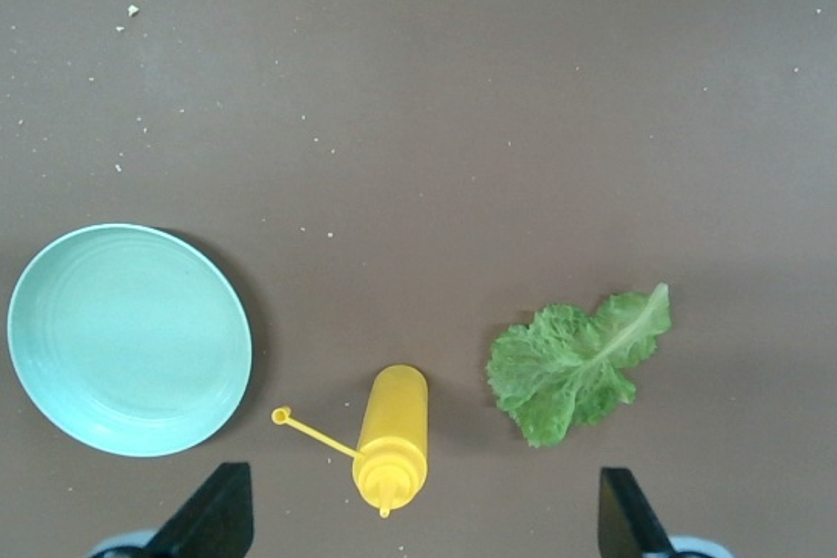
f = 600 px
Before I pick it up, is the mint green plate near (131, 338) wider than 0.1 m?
Yes.

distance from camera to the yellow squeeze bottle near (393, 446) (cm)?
Roughly 37 cm.

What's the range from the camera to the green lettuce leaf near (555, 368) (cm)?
Its depth is about 49 cm.

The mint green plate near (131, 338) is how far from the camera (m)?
It's 0.50 m away.

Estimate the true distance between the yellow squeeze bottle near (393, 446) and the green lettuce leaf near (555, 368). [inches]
roughly 7 in

